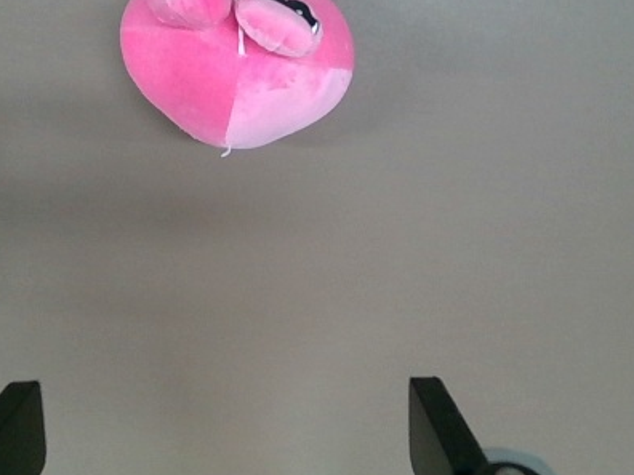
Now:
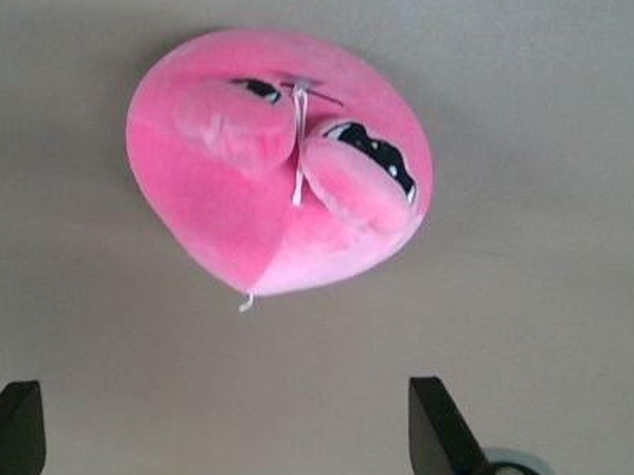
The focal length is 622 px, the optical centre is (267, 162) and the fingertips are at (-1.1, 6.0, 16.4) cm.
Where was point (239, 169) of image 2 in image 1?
[197, 33]
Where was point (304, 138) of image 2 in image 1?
[238, 3]
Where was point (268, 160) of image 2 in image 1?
[211, 13]
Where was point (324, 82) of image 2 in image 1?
out of view
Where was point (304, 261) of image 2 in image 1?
[257, 99]
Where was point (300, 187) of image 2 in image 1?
[242, 41]
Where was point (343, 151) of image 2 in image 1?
[261, 1]
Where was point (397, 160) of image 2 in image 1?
[304, 8]
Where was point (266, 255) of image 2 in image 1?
[229, 98]
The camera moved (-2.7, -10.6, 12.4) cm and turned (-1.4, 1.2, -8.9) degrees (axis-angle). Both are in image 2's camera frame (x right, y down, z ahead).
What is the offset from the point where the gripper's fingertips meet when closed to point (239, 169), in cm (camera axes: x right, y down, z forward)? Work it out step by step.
Match in image 1: (197, 33)
Lens distortion: small
Corrected for the turn = (197, 33) rotated by (1.4, -1.2, 8.9) degrees = (206, 6)
Shift in y = 6 - 169 = -163 px
Pixels from centre = 6 - 162 = -156 px
Depth = (focal length * move down - pixels from centre * move ahead) / shift = (622 * (-10.6) - (-156) * 12.4) / (-163) = (-6593.2 - (-1934.4)) / (-163) = -4658.8 / (-163) = 28.6 cm
Right of the camera = (x - centre x) * depth / focal length = (239 - 267) * 28.6 / 622 = -1.3 cm
Down from the camera = (y - centre y) * depth / focal length = (169 - 162) * 28.6 / 622 = 0.3 cm
From the fingertips = (right, down, depth) - fingertips = (-1.3, 0.3, 28.6) - (-1.1, 6.0, 16.4) = (-0.2, -5.7, 12.2) cm
Between the fingers? no
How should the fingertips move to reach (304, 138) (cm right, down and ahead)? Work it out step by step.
Match in image 1: (238, 3)
Lens distortion: small
Corrected for the turn = (238, 3) rotated by (1.4, -1.2, 8.9) degrees = (251, -17)
Shift in y = -17 - 138 = -155 px
Pixels from centre = -17 - 162 = -179 px
Depth = (focal length * move down - pixels from centre * move ahead) / shift = (622 * (-10.6) - (-179) * 12.4) / (-155) = (-6593.2 - (-2219.6)) / (-155) = -4373.6 / (-155) = 28.2 cm
Right of the camera = (x - centre x) * depth / focal length = (304 - 267) * 28.2 / 622 = 1.7 cm
Down from the camera = (y - centre y) * depth / focal length = (138 - 162) * 28.2 / 622 = -1.1 cm
From the fingertips = (right, down, depth) - fingertips = (1.7, -1.1, 28.2) - (-1.1, 6.0, 16.4) = (2.8, -7.1, 11.8) cm
Between the fingers? no
